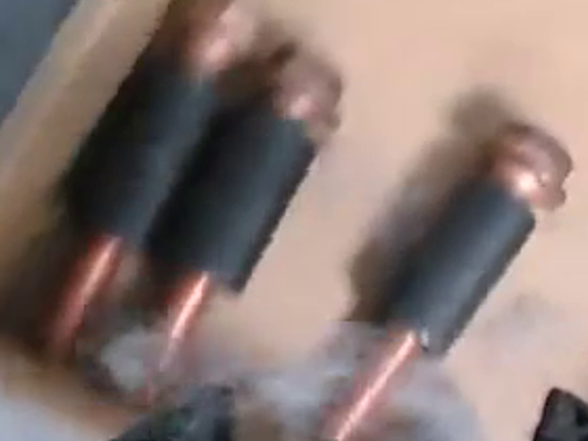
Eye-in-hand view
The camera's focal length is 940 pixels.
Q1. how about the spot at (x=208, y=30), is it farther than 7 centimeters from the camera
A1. yes

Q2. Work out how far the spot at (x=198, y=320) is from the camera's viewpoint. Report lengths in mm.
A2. approx. 184 millimeters

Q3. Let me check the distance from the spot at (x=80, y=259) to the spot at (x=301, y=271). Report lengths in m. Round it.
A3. approx. 0.05 meters

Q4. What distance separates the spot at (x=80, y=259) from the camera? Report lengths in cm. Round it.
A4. approx. 17 centimeters

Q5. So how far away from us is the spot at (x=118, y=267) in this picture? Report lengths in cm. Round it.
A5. approx. 18 centimeters

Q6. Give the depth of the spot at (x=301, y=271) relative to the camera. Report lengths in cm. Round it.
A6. approx. 19 centimeters

